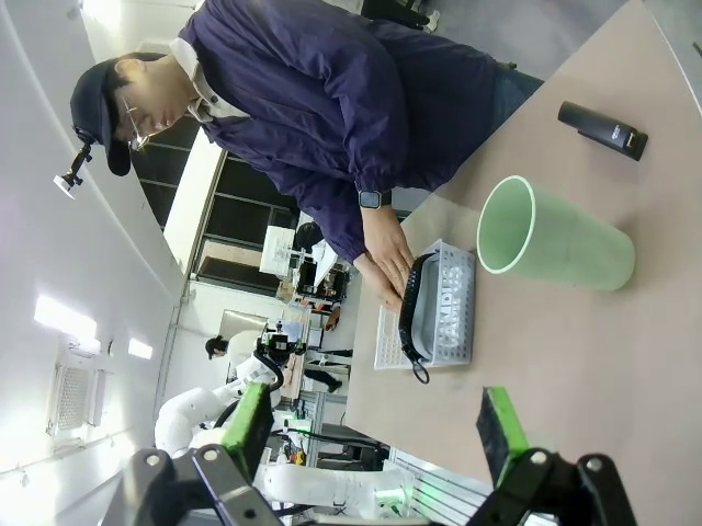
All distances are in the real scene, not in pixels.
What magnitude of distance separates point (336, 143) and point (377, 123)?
0.158 m

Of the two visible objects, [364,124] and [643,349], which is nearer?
[643,349]

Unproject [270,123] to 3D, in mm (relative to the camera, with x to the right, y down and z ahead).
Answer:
(-157, -323, 799)

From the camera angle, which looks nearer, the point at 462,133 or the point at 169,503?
the point at 169,503

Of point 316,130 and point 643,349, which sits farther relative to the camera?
point 316,130

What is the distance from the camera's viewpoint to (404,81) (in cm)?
71.7

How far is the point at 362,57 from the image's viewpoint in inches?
23.17

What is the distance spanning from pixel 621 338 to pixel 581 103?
0.315 m

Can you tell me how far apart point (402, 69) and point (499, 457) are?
0.759 meters

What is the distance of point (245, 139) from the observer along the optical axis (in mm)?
833

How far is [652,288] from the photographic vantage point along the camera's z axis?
31.4 cm

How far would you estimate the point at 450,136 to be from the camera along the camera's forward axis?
777mm

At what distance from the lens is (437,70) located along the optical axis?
2.330 ft

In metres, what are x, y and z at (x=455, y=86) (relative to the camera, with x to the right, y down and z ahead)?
(0.223, -0.380, 0.723)

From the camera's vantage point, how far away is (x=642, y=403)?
0.308 metres

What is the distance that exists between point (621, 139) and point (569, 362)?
27.2cm

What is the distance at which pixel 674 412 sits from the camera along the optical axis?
262mm
